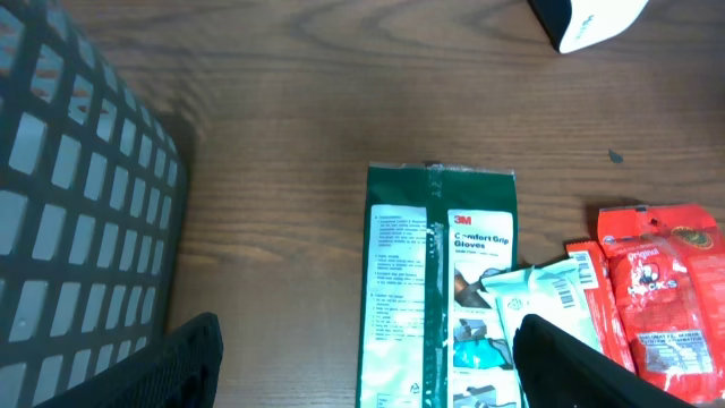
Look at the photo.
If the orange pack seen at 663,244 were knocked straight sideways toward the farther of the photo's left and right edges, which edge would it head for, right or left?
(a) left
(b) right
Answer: a
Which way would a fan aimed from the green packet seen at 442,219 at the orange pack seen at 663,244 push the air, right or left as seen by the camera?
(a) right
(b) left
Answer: a
